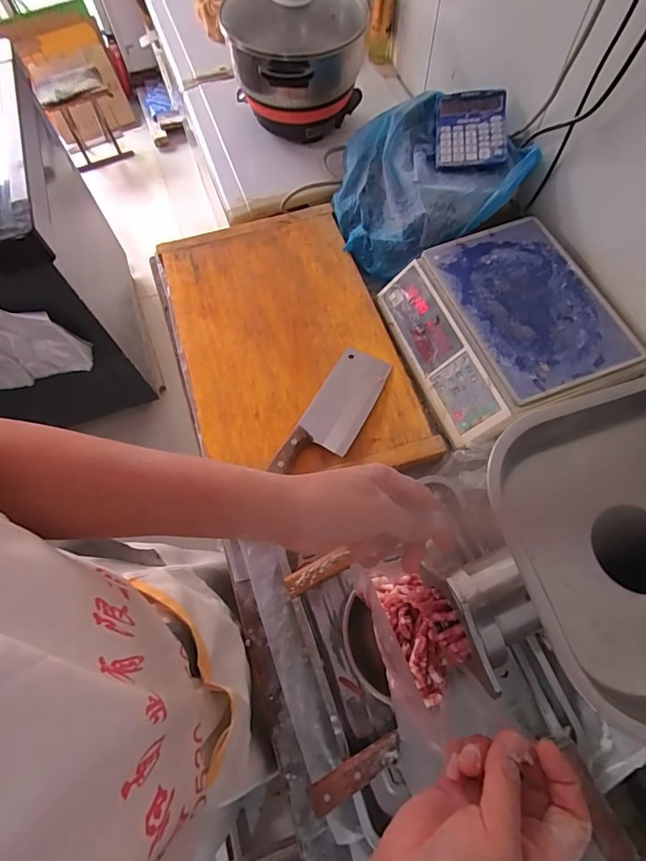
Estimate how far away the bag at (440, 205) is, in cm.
80.1
